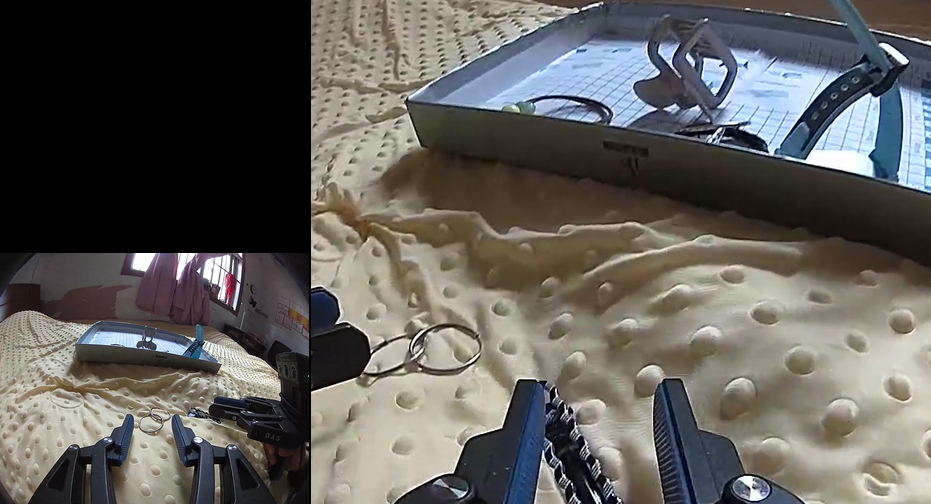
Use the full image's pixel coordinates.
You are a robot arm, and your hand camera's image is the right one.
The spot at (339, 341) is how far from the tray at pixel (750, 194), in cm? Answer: around 16.0 centimeters
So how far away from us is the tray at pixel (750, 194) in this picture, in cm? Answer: around 19.3 centimeters
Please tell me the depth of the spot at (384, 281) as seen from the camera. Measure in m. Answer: around 0.218 meters
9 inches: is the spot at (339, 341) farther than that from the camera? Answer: no
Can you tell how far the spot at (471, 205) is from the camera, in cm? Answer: around 24.5 centimeters
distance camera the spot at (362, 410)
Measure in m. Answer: around 0.149 meters
